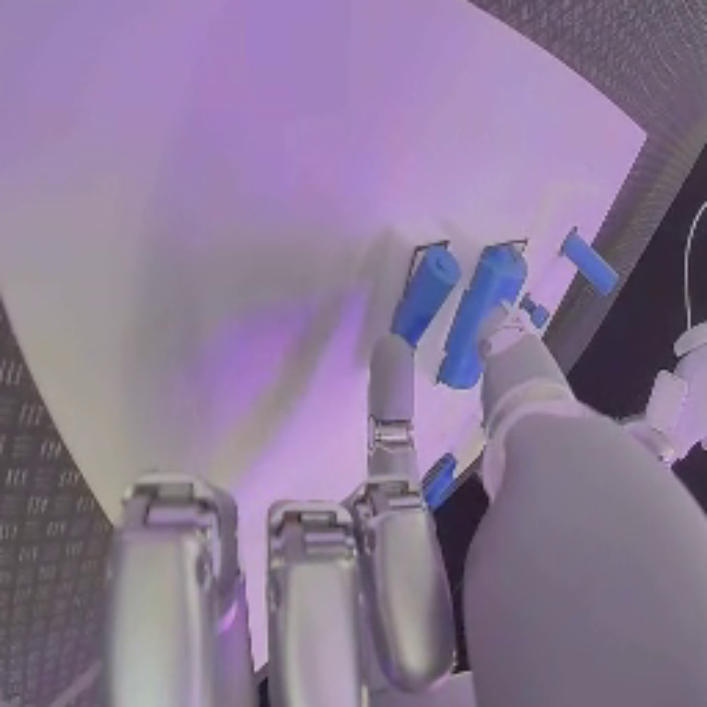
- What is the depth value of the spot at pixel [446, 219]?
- roughly 149 mm
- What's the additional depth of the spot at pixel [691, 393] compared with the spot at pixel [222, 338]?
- roughly 157 mm
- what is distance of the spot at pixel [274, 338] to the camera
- roughly 125 mm
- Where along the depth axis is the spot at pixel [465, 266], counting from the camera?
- roughly 148 mm
